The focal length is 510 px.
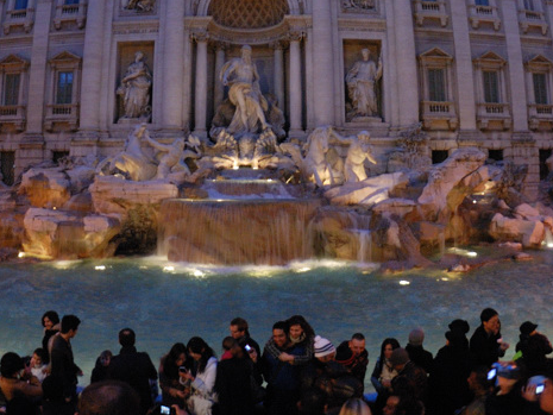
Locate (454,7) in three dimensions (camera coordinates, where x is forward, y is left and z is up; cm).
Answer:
(2368, -833, 943)

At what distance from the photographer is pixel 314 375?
3.04 meters

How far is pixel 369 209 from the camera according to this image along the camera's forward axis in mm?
13382

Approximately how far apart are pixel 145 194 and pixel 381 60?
13250 millimetres

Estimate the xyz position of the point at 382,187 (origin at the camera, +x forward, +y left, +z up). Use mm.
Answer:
(14000, -2837, 590)

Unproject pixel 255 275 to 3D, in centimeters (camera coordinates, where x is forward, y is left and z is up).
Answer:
(1099, 48, -141)

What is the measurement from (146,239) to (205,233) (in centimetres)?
248

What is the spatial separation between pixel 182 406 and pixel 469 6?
82.2ft

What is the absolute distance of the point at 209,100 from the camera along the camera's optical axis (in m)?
22.5

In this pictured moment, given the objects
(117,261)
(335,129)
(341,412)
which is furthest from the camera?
(335,129)

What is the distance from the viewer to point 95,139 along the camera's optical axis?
21245 millimetres

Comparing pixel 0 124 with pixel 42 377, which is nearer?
pixel 42 377

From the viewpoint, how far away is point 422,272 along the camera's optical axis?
11104mm

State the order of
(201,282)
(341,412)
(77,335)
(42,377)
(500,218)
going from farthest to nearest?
(500,218) > (201,282) > (77,335) > (42,377) > (341,412)

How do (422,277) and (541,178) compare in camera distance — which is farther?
(541,178)

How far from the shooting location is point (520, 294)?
918 cm

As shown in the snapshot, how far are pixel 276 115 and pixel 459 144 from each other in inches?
327

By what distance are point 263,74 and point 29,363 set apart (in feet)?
66.0

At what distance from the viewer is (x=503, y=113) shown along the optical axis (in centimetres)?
2389

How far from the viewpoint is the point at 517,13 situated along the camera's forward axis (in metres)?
24.6

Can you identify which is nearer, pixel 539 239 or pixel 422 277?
pixel 422 277

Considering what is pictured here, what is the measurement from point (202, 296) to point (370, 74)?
15754 millimetres

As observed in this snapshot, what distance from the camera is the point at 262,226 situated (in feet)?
41.1
